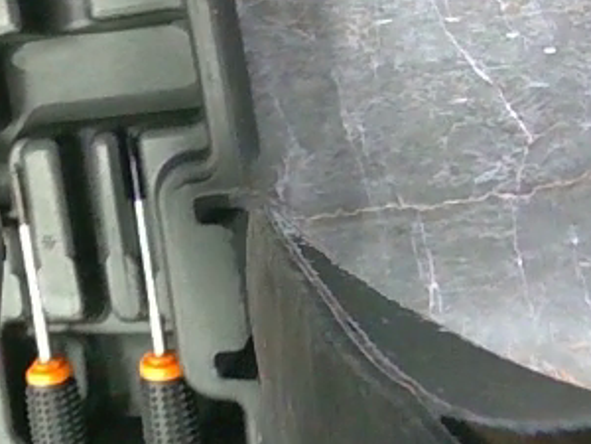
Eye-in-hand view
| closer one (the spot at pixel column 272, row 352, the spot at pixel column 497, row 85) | the spot at pixel column 272, row 352 |
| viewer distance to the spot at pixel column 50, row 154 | 18.2cm |
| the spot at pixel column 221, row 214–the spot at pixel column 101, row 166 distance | 2.9cm |
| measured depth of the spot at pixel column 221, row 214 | 17.7cm |
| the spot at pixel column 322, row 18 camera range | 19.0cm |
